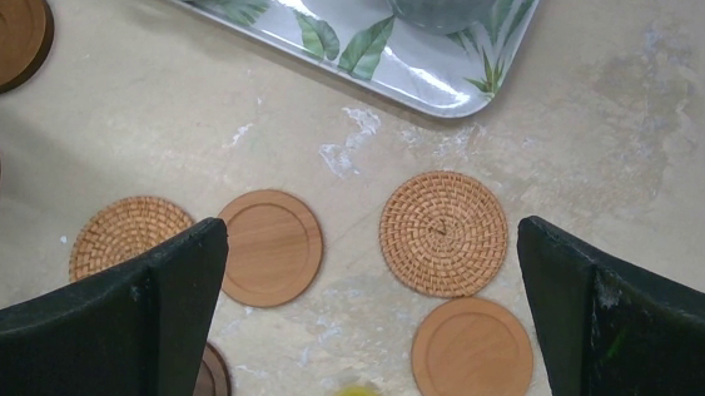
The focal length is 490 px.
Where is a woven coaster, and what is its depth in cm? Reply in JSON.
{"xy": [443, 223], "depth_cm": 38.5}
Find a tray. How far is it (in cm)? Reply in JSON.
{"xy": [332, 21], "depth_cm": 41.0}
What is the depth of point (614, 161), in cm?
39.5
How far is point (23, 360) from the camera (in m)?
0.064
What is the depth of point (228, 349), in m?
0.374
